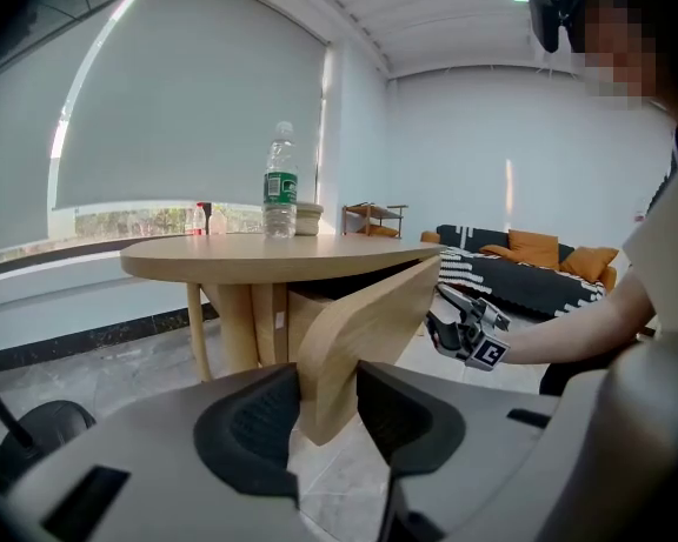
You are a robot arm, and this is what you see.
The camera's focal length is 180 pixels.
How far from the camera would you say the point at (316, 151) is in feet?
5.1ft
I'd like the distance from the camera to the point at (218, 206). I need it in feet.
3.3ft
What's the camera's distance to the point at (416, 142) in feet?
6.8ft
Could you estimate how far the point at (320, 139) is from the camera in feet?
5.1ft
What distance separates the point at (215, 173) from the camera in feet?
3.0ft
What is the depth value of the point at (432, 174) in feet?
6.7ft
